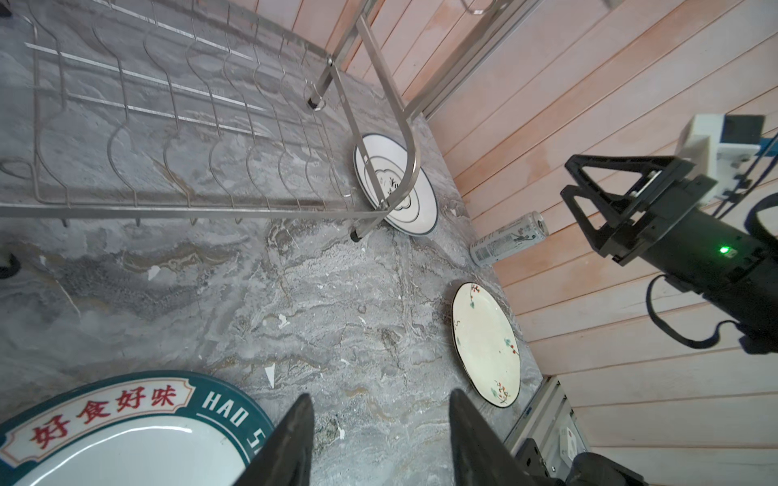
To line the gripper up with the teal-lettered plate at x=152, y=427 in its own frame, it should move 16 centimeters left and 11 centimeters down.
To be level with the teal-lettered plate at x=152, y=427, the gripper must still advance 6 centimeters.
